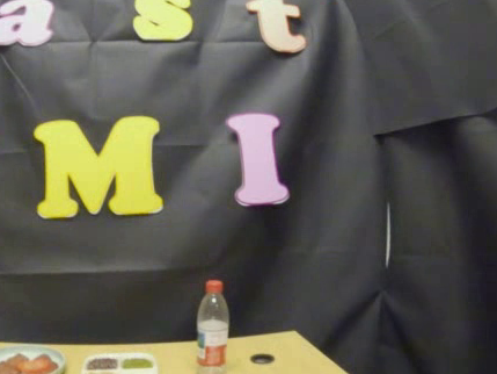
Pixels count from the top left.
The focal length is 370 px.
By my estimate, pixel (154,28) is 110.3 centimeters from the camera.
The scene depth at pixel (25,57) is 96.5 centimeters.
The distance from the camera to pixel (26,67) is 96.6 centimeters.
Given pixel (373,34) and pixel (197,304), the farther one from the lens is pixel (373,34).
Pixel (197,304) and pixel (233,52) sit about 91.2 centimeters from each other.
From the viewpoint of this photo, pixel (233,52) is 115.9 centimeters away.
In this image, the depth of pixel (189,335) is roughly 101.3 centimeters.
